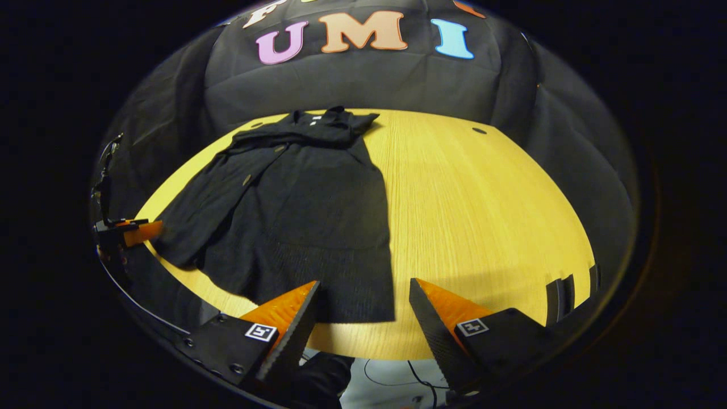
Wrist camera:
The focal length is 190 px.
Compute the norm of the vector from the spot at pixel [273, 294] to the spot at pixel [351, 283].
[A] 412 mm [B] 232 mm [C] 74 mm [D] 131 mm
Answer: C
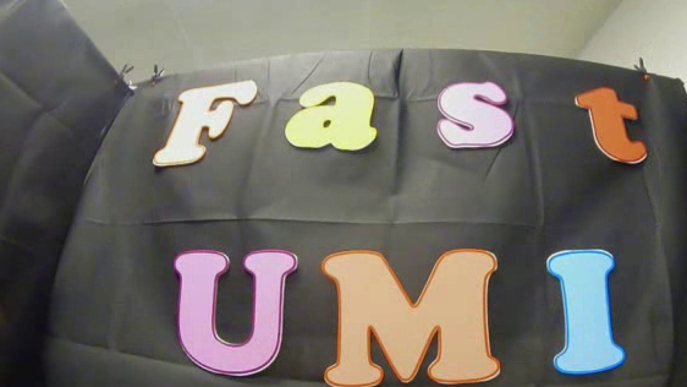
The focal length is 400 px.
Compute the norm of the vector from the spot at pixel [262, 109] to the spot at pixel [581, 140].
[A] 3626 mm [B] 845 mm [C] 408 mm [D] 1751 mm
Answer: B
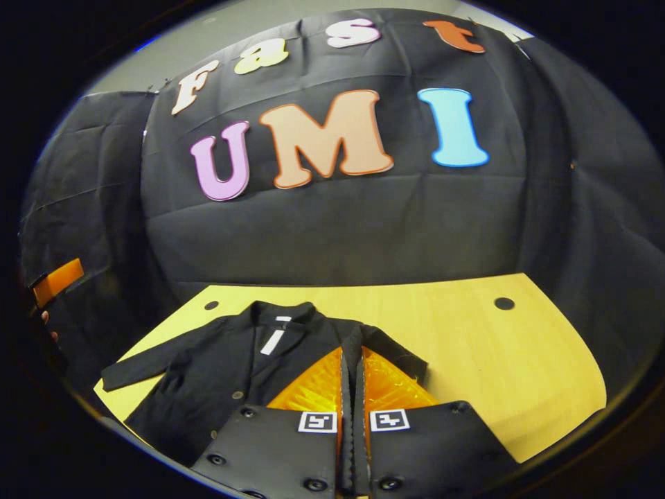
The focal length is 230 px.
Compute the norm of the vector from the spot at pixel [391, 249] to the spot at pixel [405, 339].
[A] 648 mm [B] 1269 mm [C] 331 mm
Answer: C
